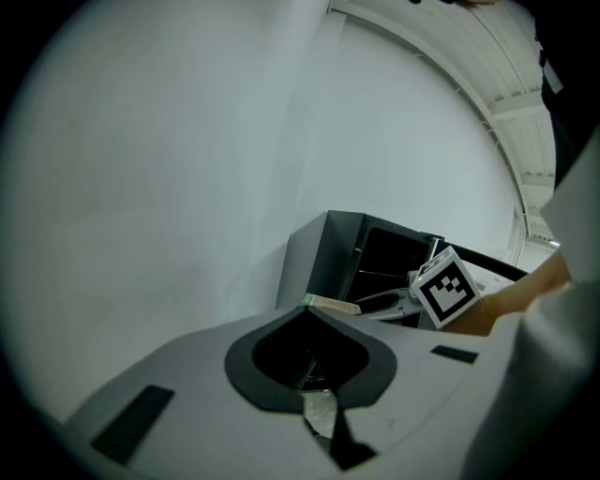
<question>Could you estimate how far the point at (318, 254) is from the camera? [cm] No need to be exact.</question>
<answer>76 centimeters.</answer>
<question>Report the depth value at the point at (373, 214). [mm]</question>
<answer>758 millimeters.</answer>
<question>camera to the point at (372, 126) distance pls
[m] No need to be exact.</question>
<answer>0.63 meters.</answer>
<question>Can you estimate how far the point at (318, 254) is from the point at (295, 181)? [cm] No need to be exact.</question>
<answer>39 centimeters.</answer>
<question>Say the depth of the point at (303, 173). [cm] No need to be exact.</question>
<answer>66 centimeters.</answer>
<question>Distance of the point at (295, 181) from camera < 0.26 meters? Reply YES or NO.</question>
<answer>NO.</answer>
